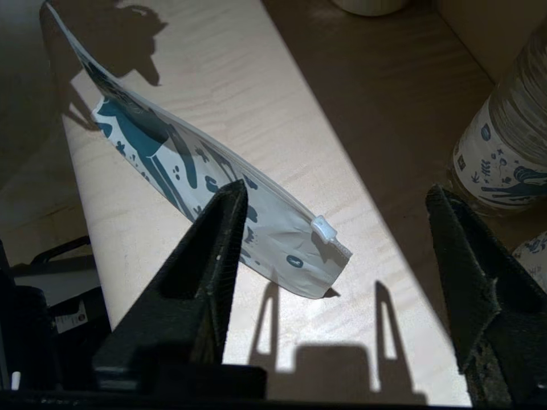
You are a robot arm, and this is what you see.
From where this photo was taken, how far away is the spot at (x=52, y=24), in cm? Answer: 36 centimetres
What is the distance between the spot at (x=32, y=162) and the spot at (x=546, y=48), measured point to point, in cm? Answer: 138 centimetres
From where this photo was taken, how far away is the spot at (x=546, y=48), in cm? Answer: 15 centimetres
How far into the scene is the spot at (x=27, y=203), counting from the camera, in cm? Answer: 117 centimetres
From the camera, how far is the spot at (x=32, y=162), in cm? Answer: 122 centimetres
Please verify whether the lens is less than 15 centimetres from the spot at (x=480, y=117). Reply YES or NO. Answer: NO
